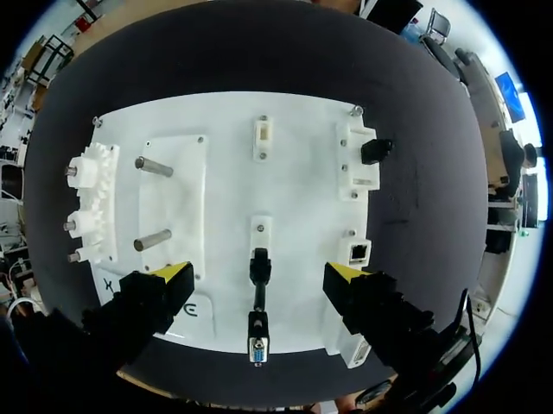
| distance between the raised white plate at (178, 207) and the white board at (294, 172) (centimeters) | 9.5 |
| measured depth of the white board at (294, 172) (centimeters) | 14.1 |
| 3D dist point (136, 156) to point (294, 154) (centimeters) | 14.3 |
| farthest of point (268, 47) and point (329, 335) | point (268, 47) |
